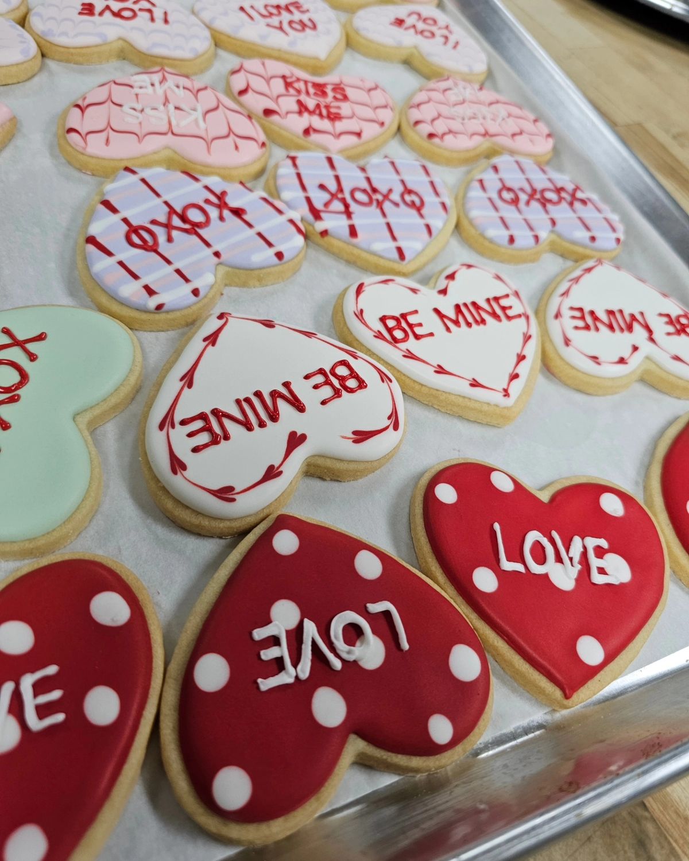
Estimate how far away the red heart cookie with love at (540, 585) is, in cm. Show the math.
Edges: (419, 564), (669, 564)
True span ≈ 7.8 cm
Apparent span = 669 - 419 = 250 px
Focal length ≈ 670 px
Depth = focal length × true span / apparent span = 670 × 7.8 / 250 = 20.9 cm
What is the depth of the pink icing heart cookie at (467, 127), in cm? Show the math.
Edges: (400, 132), (551, 133)
True span ≈ 7.5 cm
Apparent span = √((551 - 400)² + (133 - 132)²) = 151 px
Depth = focal length × true span / apparent span = 670 × 7.5 / 151 = 33.3 cm
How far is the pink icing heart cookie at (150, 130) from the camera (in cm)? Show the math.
Edges: (57, 130), (266, 137)
True span ≈ 8.5 cm
Apparent span = √((266 - 57)² + (137 - 130)²) = 209 px
Depth = focal length × true span / apparent span = 670 × 8.5 / 209 = 27.2 cm
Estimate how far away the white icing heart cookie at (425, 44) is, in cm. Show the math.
Edges: (346, 21), (487, 73)
True span ≈ 8.0 cm
Apparent span = √((487 - 346)² + (73 - 21)²) = 150 px
Depth = focal length × true span / apparent span = 670 × 8.0 / 150 = 35.7 cm
